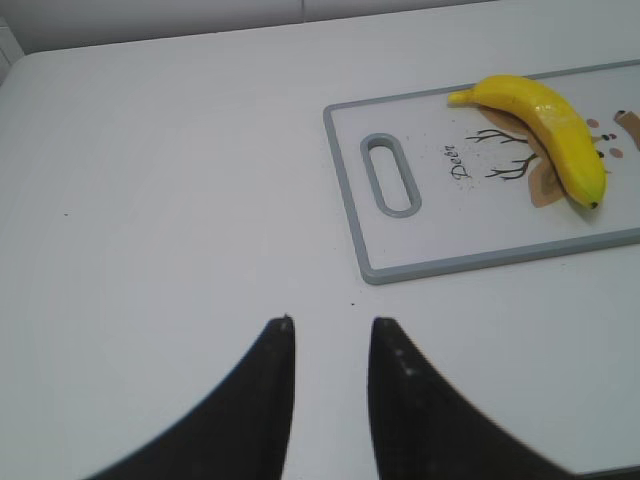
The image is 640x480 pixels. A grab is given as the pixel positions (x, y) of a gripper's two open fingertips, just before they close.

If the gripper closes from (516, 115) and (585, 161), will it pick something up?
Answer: No

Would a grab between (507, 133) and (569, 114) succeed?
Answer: Yes

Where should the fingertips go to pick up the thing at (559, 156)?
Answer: [[503, 134], [595, 140]]

